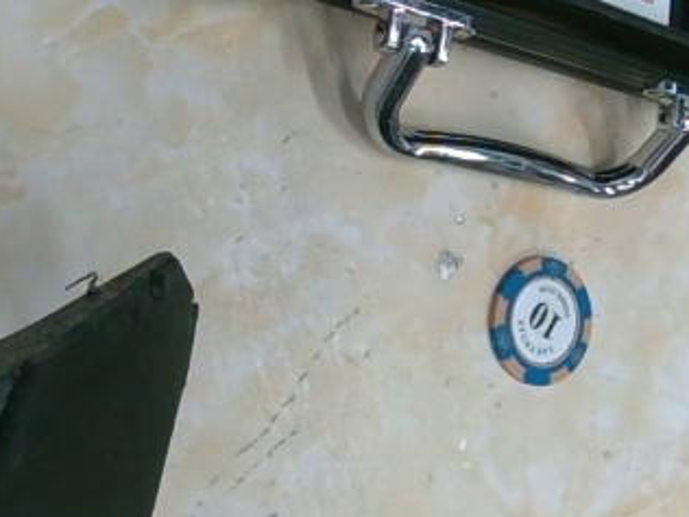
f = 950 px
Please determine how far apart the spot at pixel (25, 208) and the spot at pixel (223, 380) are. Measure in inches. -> 2.5
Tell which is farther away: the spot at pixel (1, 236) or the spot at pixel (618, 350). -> spot at pixel (618, 350)
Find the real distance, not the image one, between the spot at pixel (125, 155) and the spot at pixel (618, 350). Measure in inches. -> 6.8
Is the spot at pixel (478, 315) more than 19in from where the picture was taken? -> No.
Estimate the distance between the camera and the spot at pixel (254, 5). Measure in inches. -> 9.8
